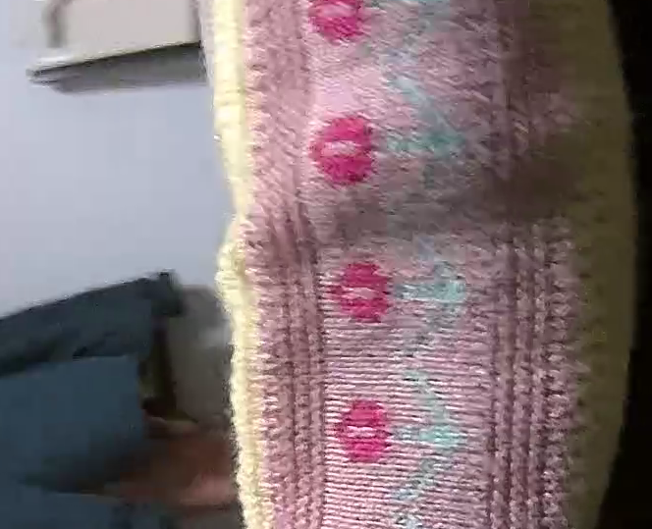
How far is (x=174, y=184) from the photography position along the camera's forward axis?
5.113 ft

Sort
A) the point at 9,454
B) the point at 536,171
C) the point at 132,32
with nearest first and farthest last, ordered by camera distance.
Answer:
the point at 536,171 < the point at 9,454 < the point at 132,32

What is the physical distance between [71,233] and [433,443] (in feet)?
5.076

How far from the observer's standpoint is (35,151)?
4.980 ft

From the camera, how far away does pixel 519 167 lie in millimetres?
75

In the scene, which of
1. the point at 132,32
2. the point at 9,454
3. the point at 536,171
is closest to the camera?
the point at 536,171

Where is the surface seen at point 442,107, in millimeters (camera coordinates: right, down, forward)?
(12, -17, 75)

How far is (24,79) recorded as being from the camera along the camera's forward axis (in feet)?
5.014

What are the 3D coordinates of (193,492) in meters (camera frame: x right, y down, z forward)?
(-0.230, 0.382, 1.192)

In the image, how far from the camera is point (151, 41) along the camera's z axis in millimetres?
1497

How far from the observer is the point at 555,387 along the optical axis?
7.5 centimetres

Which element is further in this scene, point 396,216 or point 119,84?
point 119,84

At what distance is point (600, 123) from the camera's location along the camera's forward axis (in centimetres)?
7.6

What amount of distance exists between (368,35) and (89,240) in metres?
1.530

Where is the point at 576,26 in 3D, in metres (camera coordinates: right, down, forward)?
(0.028, -0.028, 0.077)

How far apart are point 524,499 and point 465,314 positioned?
21 millimetres

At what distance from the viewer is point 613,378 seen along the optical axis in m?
0.077

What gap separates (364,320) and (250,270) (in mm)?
14

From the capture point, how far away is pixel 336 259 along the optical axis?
0.261ft

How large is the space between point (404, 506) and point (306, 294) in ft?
0.084

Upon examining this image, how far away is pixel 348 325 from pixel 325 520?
2.3 cm

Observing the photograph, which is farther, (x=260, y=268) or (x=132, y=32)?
(x=132, y=32)
